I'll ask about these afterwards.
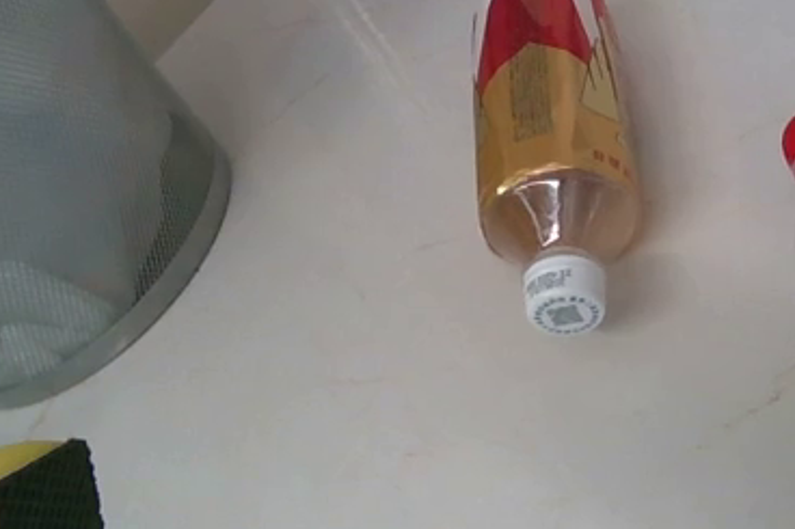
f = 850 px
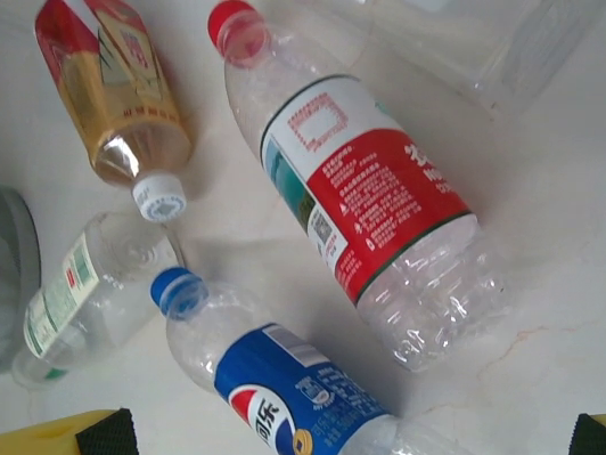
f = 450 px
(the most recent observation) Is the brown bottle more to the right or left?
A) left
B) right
A

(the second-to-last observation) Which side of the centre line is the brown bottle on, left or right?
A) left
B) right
B

